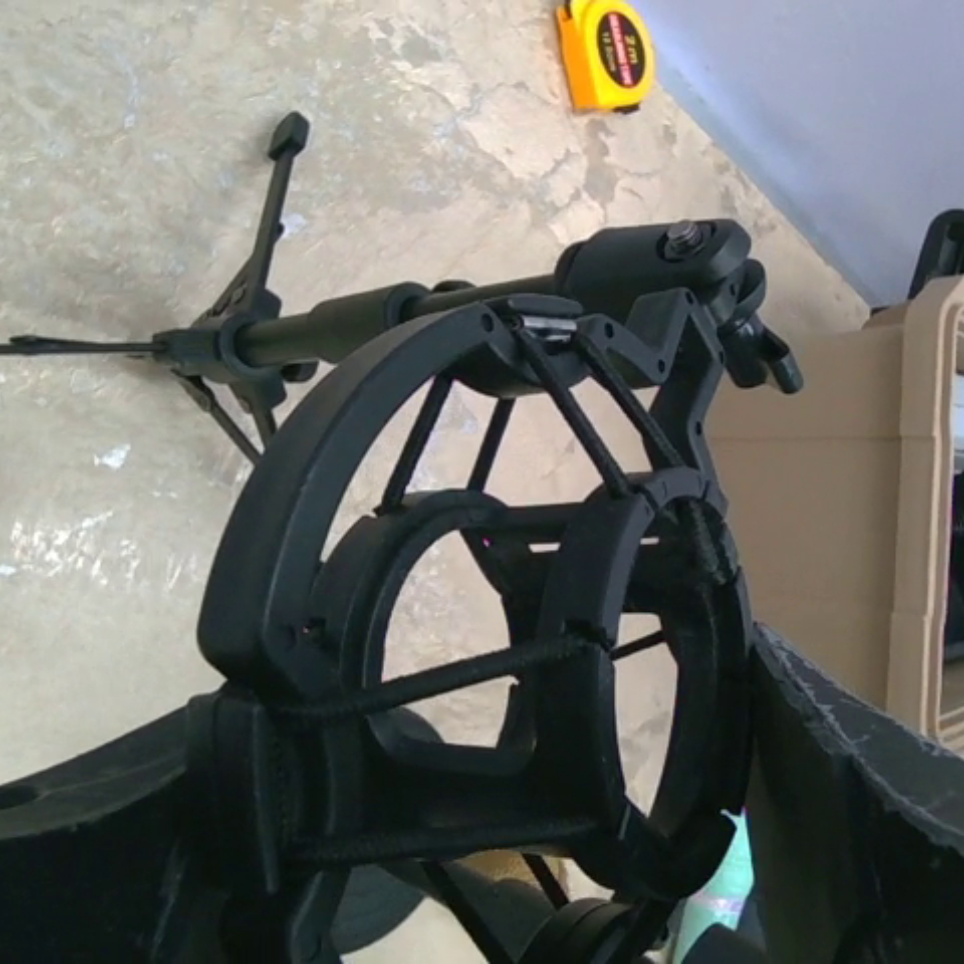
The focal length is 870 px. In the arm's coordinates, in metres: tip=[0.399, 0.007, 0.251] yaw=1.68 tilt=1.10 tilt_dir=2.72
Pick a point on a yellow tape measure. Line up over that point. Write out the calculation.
Yellow tape measure: pixel (623, 65)
Where the gripper would land: (113, 569)
Gap right in the picture ~ 0.240 m
Gap up in the picture ~ 0.271 m
Picture right, in the arm's axes = (cos(yaw), sin(yaw)) = (cos(1.68), sin(1.68)) = (-0.109, 0.994)
Picture up, in the arm's axes = (-sin(yaw), cos(yaw)) = (-0.994, -0.109)
Move = gap right * picture right + gap up * picture up = 0.240 * (-0.109, 0.994) + 0.271 * (-0.994, -0.109) = (-0.296, 0.209) m
Goal = tip + move = (0.399, 0.007) + (-0.296, 0.209) = (0.103, 0.216) m
Length of the move = sqrt((-0.296)**2 + 0.209**2) = 0.362 m
Lined up already (within 0.02 m)? 0.362 >= 0.02, so no
